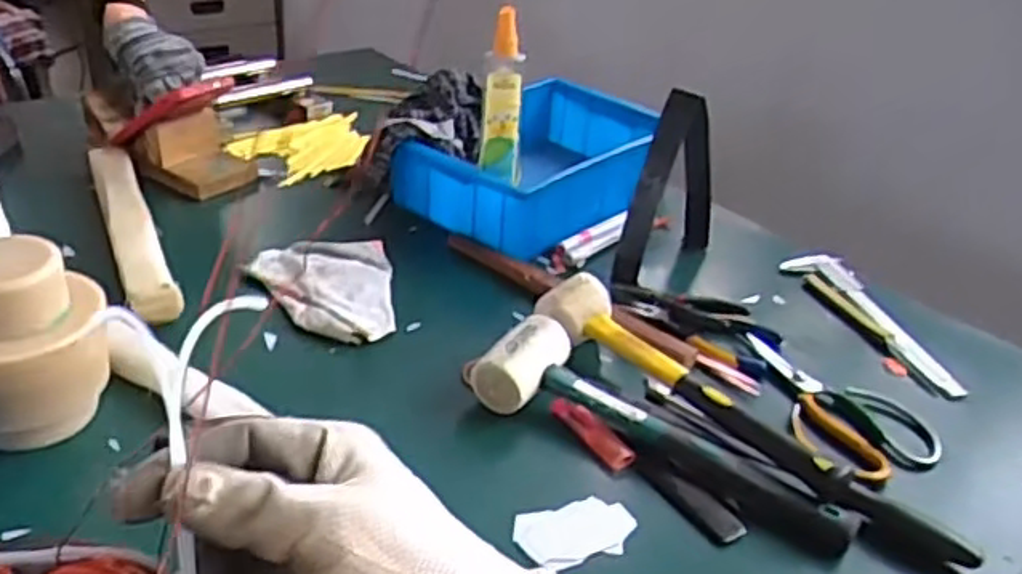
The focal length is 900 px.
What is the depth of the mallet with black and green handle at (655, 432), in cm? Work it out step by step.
Opposite edges: (505, 338), (840, 556)
Real span parallel to the image plane ≈ 28.8 cm
Span in pixels = √((840 - 505)² + (556 - 338)²) = 400 px
Distance = focal length × real span / span in pixels = 900 × 28.8 / 400 = 64.8 cm
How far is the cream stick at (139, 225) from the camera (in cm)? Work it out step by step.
Opposite edges: (96, 147), (163, 323)
Real span parallel to the image plane ≈ 18.0 cm
Span in pixels = √((163 - 96)² + (323 - 147)²) = 188 px
Distance = focal length × real span / span in pixels = 900 × 18.0 / 188 = 86.2 cm
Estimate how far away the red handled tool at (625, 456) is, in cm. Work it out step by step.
Opposite edges: (550, 405), (740, 537)
Real span parallel to the image plane ≈ 16.3 cm
Span in pixels = √((740 - 550)² + (537 - 405)²) = 231 px
Distance = focal length × real span / span in pixels = 900 × 16.3 / 231 = 63.5 cm
